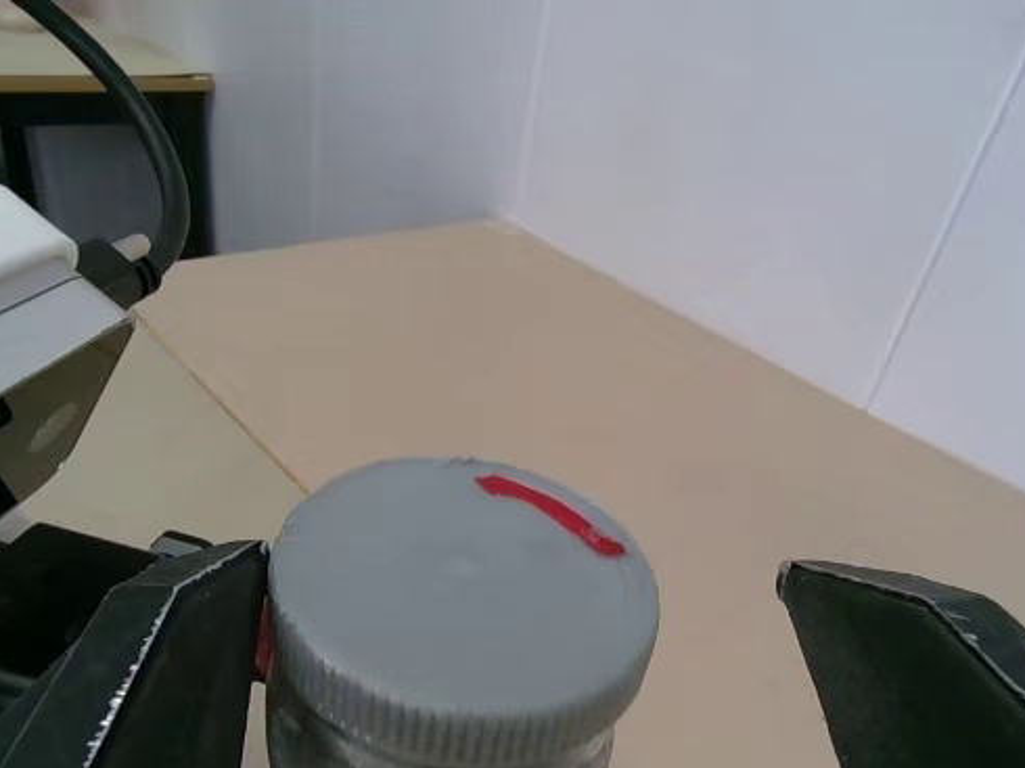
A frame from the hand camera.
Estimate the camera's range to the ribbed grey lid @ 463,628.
It's roughly 9 centimeters from the lens.
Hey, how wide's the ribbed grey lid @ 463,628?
Just about 4 centimeters.
